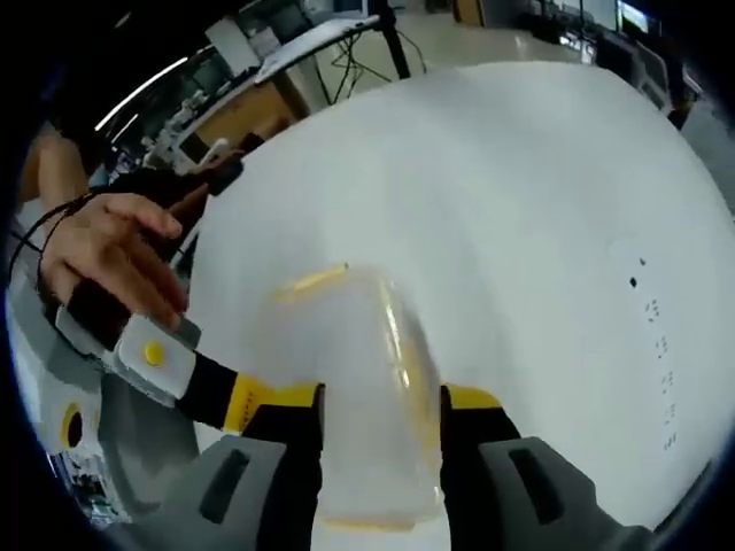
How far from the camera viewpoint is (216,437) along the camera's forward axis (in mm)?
220

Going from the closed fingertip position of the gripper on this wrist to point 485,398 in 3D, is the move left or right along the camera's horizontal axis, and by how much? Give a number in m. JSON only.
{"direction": "right", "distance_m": 0.034}

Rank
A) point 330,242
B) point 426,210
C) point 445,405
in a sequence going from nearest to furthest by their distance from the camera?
point 445,405, point 426,210, point 330,242

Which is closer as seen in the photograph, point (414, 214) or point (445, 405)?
point (445, 405)

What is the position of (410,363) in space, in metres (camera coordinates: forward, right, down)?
(0.193, 0.027, 0.070)

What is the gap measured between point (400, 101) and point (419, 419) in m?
0.448

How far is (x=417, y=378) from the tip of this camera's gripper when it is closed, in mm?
68

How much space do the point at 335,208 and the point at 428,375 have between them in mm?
209

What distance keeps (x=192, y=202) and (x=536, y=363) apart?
813 mm

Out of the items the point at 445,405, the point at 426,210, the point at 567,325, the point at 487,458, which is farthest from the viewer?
the point at 426,210

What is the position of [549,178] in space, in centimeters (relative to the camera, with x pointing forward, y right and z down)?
(20.8, 19.5, -11.4)

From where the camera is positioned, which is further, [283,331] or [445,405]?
[283,331]

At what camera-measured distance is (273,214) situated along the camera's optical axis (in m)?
0.316

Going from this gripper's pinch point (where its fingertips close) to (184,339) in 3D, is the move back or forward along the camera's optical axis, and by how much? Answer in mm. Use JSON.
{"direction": "back", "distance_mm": 43}

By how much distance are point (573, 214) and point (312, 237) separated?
0.962ft

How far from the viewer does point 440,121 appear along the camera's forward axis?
0.287 metres

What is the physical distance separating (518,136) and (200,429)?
23.66 inches

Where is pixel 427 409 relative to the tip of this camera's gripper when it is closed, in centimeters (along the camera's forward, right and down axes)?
(4.7, 2.9, 5.0)

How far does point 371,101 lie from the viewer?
0.360m

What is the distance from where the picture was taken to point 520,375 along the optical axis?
0.527 ft

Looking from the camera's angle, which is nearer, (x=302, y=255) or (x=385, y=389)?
(x=385, y=389)

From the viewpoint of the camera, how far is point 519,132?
24.1 centimetres

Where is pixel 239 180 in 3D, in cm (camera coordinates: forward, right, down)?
(40.0, -27.5, -19.6)

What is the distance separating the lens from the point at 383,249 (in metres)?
0.239

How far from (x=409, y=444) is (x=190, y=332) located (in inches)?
7.06

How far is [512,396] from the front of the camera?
0.157 meters

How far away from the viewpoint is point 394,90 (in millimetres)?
358
